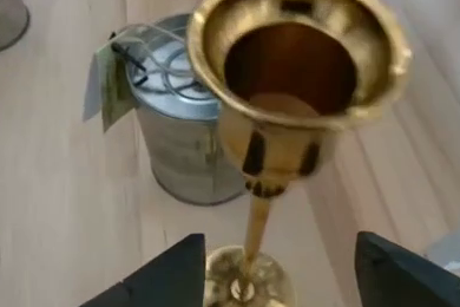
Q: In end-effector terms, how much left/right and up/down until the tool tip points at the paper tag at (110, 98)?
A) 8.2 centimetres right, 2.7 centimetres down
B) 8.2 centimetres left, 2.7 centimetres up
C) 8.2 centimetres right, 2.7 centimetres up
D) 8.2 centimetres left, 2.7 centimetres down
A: B
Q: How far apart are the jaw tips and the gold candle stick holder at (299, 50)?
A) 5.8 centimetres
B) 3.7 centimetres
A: A
